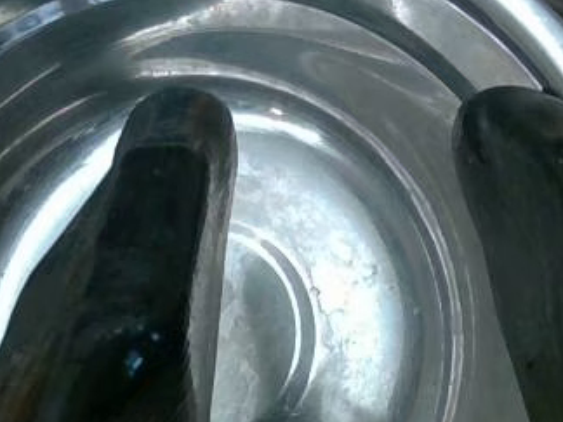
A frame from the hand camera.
Operator: Checking: how far is pixel [377, 54] from my camera right now?
Robot: around 12.6 cm
Operator: Is the camera more than 20 cm away from pixel [560, 195]?
Robot: no
Operator: Find the distance between pixel [298, 356] and the camera.
Robot: around 13.7 cm
Operator: What is the distance between pixel [261, 59] and pixel [298, 356], measured point to point?
Robot: around 5.8 cm
